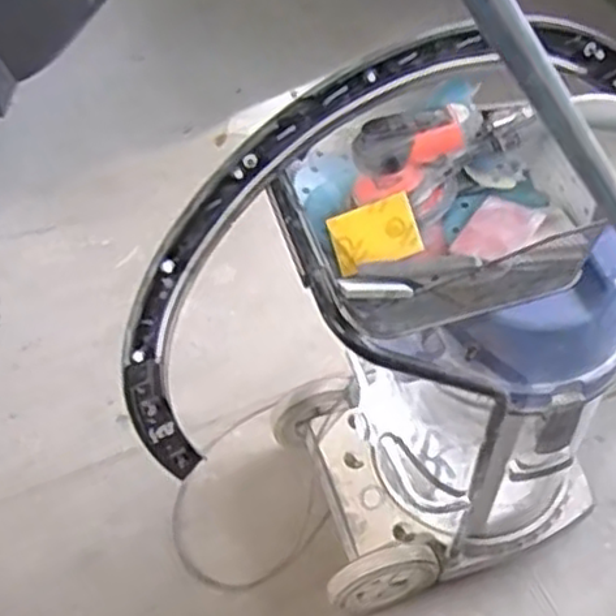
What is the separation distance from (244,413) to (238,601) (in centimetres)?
37.5

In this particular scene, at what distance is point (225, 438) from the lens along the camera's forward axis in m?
1.666

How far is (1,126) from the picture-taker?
234.4 cm

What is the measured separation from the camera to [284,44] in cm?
226.5

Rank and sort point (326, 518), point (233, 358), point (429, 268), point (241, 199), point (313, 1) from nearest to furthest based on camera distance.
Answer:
1. point (429, 268)
2. point (241, 199)
3. point (326, 518)
4. point (233, 358)
5. point (313, 1)

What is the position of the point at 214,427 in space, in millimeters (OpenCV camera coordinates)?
(-186, 238, 1679)

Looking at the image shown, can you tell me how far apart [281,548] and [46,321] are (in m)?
0.722

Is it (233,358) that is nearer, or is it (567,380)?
(567,380)

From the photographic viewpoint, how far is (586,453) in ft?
5.342

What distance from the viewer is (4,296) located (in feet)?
6.041

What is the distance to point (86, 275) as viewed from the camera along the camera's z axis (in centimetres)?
189.4

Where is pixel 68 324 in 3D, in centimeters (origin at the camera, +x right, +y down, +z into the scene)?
(-50.4, 3.7, 181.5)

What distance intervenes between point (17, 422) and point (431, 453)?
2.804 feet

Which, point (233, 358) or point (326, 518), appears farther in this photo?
point (233, 358)

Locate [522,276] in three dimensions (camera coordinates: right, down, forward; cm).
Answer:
(24.4, -3.5, 95.7)

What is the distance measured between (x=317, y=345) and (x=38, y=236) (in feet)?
2.201

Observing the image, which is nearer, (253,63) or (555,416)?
(555,416)

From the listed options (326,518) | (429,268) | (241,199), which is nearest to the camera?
(429,268)

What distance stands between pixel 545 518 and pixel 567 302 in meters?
0.523

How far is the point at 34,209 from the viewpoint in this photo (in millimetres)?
1994

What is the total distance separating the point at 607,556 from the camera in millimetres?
1512

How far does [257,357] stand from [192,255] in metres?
0.745

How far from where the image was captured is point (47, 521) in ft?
5.110
